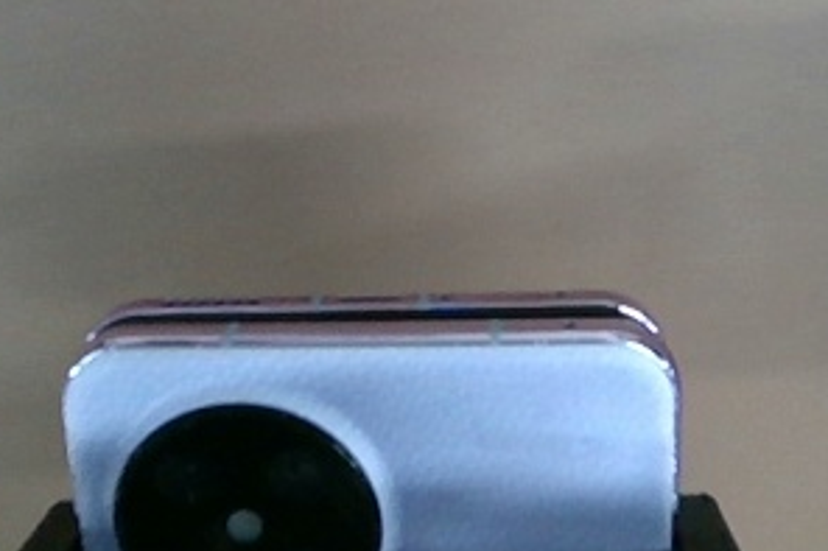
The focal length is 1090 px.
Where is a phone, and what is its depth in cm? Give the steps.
Position in the image: (379, 518)
Edge pixels: (85, 546), (669, 546)
Size in pixels = 669 - 85 = 584 px
Actual size ≈ 7.2 cm
Distance from the camera = focal length · actual size / size in pixels = 1090 · 7.2 / 584 = 13.4 cm
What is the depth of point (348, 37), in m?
0.242
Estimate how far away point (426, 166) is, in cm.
25.2
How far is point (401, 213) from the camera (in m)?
0.256
